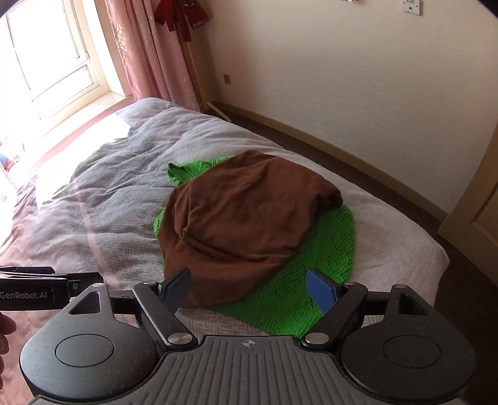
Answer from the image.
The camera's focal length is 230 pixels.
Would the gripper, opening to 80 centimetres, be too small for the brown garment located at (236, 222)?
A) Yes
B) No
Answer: B) No
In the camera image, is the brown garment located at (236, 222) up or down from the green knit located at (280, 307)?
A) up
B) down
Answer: A) up
